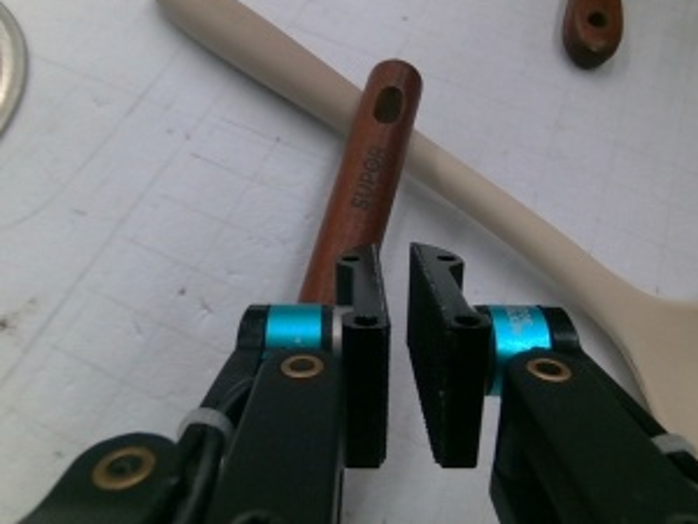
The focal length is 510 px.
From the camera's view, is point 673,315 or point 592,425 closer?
point 592,425

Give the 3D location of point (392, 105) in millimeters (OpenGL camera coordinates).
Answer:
(14, 49, -159)

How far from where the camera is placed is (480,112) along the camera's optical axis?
201 millimetres

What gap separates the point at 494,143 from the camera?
194mm

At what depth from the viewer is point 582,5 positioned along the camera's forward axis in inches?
8.54

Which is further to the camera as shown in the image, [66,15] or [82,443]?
[66,15]

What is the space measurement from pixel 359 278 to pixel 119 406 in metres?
0.091

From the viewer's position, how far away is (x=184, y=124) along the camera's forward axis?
0.187m

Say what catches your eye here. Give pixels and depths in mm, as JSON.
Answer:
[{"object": "pale wooden ladle", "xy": [550, 264], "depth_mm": 157}]

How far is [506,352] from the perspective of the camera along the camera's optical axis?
0.256 feet

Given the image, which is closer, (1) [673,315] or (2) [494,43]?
(1) [673,315]

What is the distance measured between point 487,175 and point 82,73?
16.2 centimetres

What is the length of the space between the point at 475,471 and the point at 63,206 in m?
0.155

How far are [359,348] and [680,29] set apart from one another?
25.1 cm

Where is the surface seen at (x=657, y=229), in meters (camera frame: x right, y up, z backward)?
(0.111, 0.012, -0.182)

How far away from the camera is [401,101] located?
158mm

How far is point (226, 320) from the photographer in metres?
0.154

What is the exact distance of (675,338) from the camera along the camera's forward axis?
154mm
